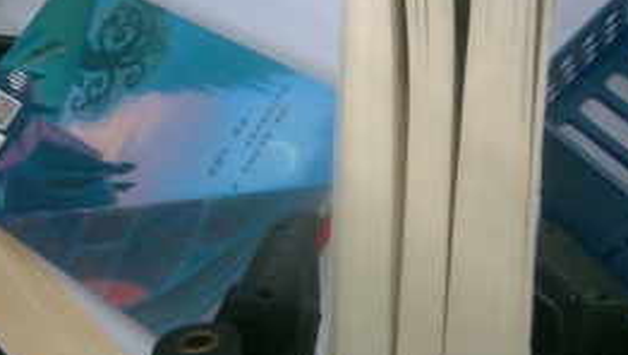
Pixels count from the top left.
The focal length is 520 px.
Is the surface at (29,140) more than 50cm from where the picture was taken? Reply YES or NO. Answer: NO
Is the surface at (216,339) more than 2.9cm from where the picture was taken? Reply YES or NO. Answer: YES
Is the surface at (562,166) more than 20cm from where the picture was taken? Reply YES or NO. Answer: YES
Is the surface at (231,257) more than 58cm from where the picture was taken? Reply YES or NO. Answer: NO
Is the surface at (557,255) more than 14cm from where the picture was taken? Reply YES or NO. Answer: NO
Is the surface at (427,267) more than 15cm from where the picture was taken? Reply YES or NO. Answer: NO
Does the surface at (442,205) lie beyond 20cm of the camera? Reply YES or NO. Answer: NO
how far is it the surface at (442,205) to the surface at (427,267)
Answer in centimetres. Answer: 1.0cm
